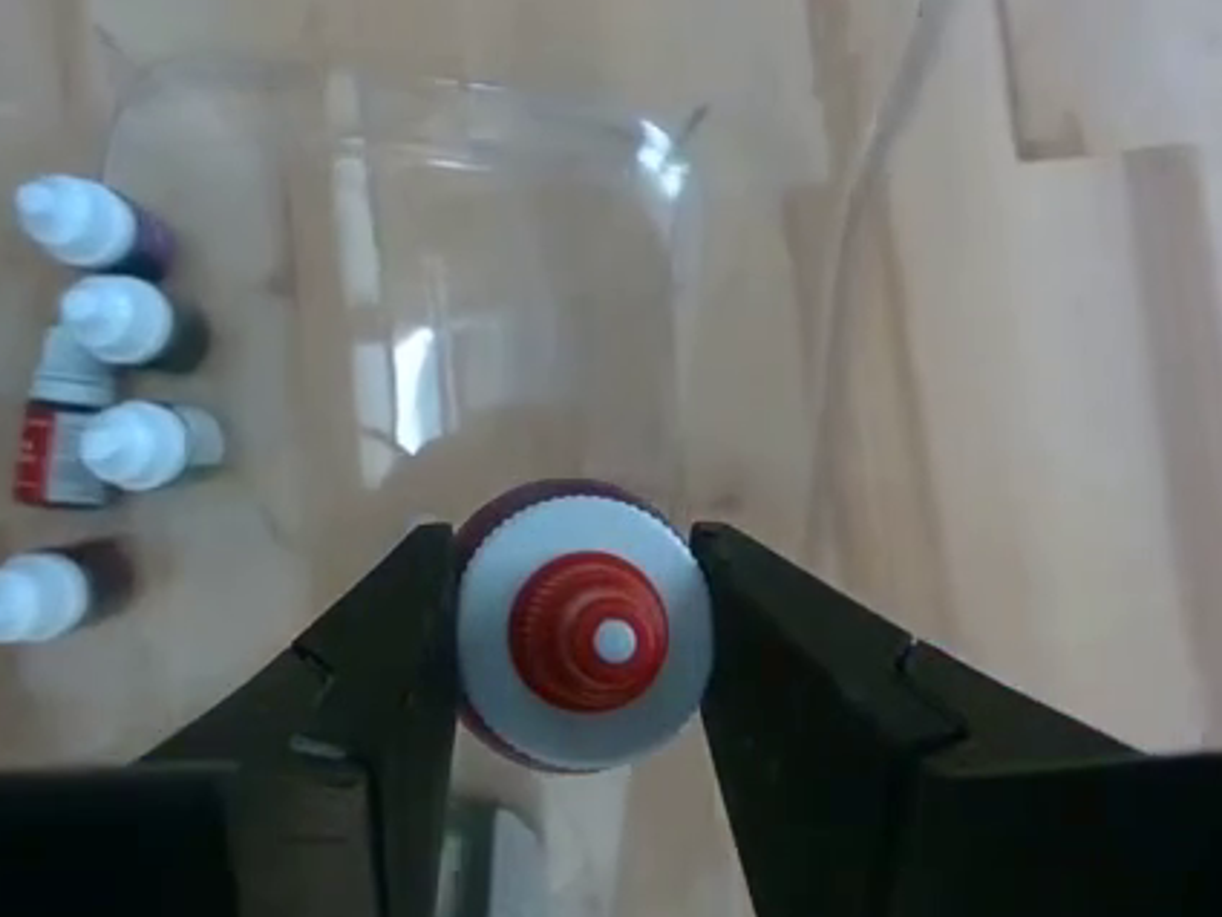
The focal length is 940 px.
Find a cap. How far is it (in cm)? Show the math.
Position in the image: (485, 687)
Edges: (585, 483), (585, 771)
Span in the image = 771 - 483 = 288 px
Physical span ≈ 2.9 cm
Depth = focal length * physical span / span in the image = 940 * 2.9 / 288 = 9.5 cm
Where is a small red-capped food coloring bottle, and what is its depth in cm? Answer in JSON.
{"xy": [577, 595], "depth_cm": 9.1}
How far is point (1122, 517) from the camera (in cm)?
22.2
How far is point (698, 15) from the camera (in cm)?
22.9
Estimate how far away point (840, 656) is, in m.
0.075
